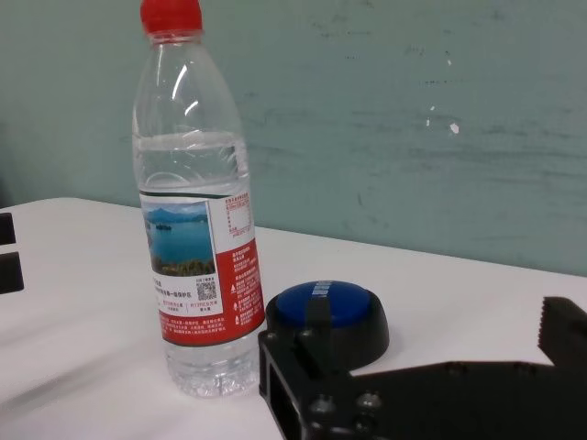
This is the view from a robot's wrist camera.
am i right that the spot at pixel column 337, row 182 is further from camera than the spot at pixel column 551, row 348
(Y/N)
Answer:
Y
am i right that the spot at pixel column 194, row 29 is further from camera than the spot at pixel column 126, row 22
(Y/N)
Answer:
N
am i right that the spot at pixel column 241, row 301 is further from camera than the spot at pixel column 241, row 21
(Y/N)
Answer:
N
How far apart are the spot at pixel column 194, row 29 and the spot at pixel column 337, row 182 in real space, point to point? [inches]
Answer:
12.9
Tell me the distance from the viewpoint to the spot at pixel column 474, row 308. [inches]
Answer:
16.8
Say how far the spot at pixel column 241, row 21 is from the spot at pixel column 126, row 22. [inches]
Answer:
8.7
